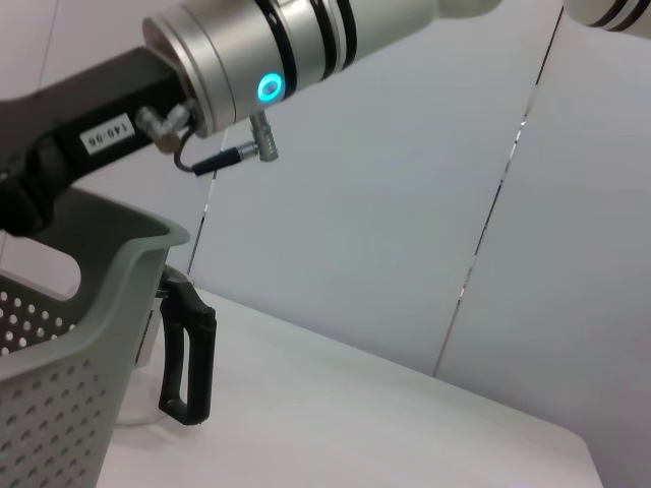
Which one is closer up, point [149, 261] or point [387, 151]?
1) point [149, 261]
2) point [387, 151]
1)
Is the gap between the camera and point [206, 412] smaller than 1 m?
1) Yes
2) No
1)
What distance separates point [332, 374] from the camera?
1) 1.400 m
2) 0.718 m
2)
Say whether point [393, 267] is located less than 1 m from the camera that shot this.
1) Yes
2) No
1)
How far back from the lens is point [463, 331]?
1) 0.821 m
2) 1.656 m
1)
